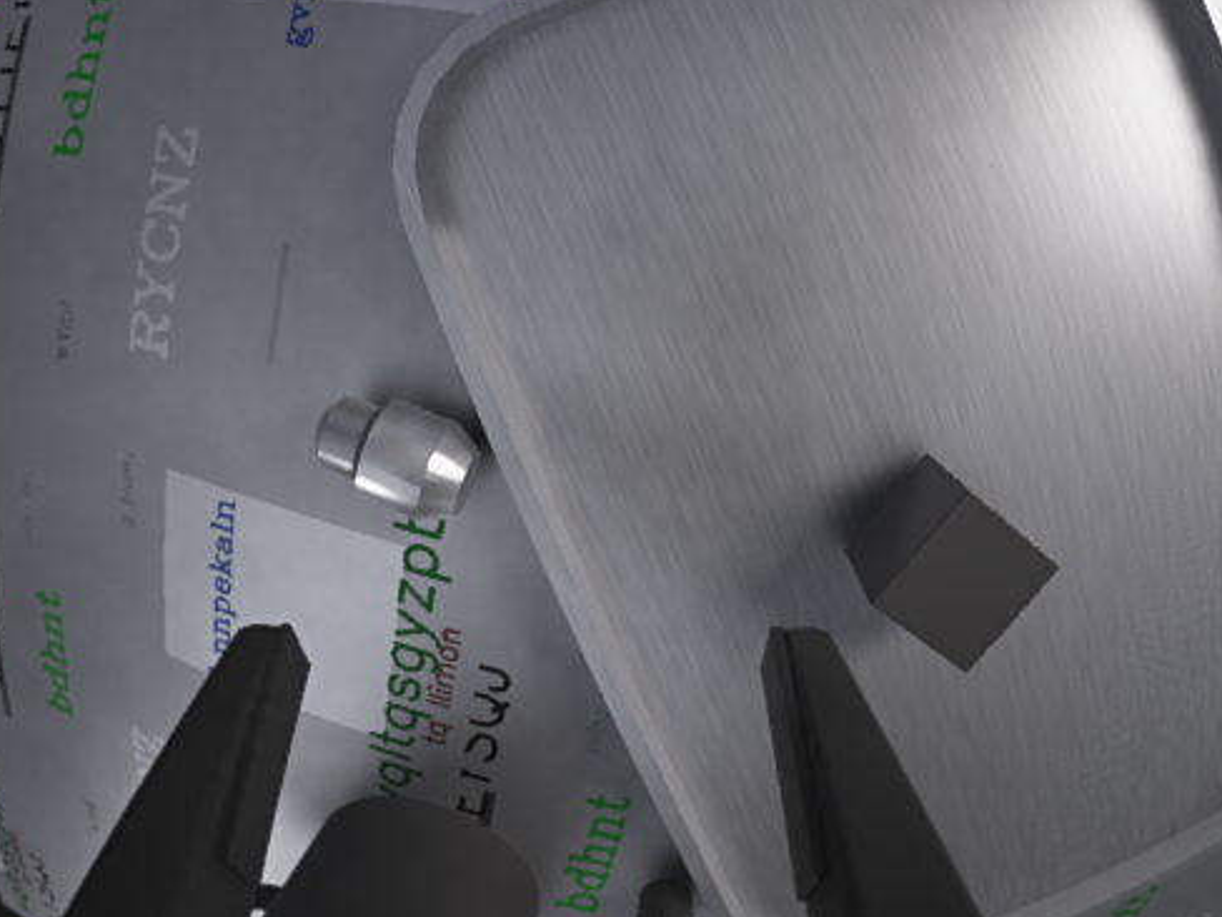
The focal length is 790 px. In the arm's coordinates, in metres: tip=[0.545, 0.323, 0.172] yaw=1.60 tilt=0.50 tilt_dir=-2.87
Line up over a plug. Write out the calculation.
Plug: at (399, 457)
Spot straight below the gripper: (593, 497)
Error right in the image: about -0.038 m
Error up in the image: about 0.014 m
Image right, in the arm's axes = (cos(yaw), sin(yaw)) = (cos(1.60), sin(1.60)) = (-0.029, 1.000)
Image up, in the arm's axes = (-sin(yaw), cos(yaw)) = (-1.000, -0.029)
Move = error right * image right + error up * image up = -0.038 * (-0.029, 1.000) + 0.014 * (-1.000, -0.029) = (-0.013, -0.038) m
New position = tip + move = (0.545, 0.323) + (-0.013, -0.038) = (0.532, 0.285) m
Length of the move = sqrt((-0.013)^2 + (-0.038)^2) = 0.040 m
Lined up before moving (within 0.02 m)? 0.040 >= 0.02, so no
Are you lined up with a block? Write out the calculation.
Block: at (947, 564)
Spot straight below the gripper: (593, 497)
Error right in the image: about 0.074 m
Error up in the image: about -0.005 m
Image right, in the arm's axes = (cos(yaw), sin(yaw)) = (cos(1.60), sin(1.60)) = (-0.029, 1.000)
Image up, in the arm's axes = (-sin(yaw), cos(yaw)) = (-1.000, -0.029)
Move = error right * image right + error up * image up = 0.074 * (-0.029, 1.000) + (-0.005) * (-1.000, -0.029) = (0.003, 0.074) m
New position = tip + move = (0.545, 0.323) + (0.003, 0.074) = (0.548, 0.397) m
Length of the move = sqrt(0.003^2 + 0.074^2) = 0.074 m
Lined up (within 0.02 m)? 0.074 >= 0.02, so no
